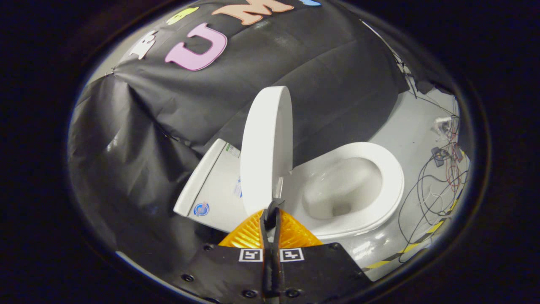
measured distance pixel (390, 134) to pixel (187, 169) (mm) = 890
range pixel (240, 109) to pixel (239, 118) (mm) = 41
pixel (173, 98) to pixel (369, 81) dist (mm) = 942
